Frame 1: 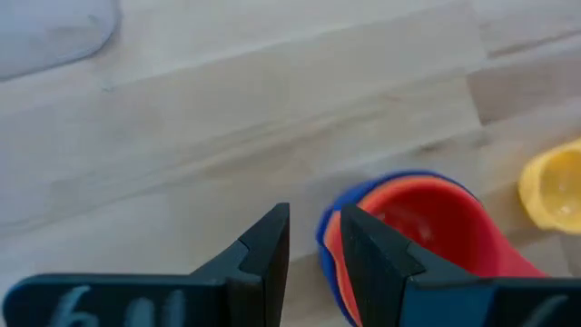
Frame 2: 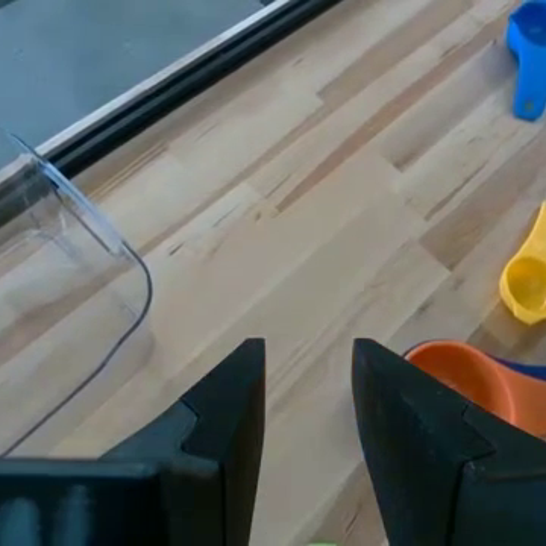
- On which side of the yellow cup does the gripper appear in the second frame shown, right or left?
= left
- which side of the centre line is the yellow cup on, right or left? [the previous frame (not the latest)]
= right
